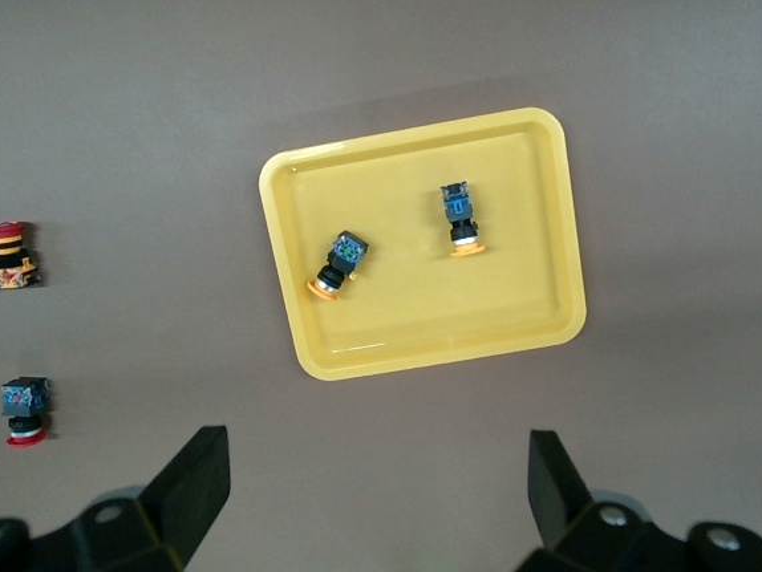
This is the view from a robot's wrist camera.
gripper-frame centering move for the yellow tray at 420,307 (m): 0.016 to the right; 0.052 down
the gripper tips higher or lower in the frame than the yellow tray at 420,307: lower
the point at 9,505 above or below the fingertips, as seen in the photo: below
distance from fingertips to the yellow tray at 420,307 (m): 0.442
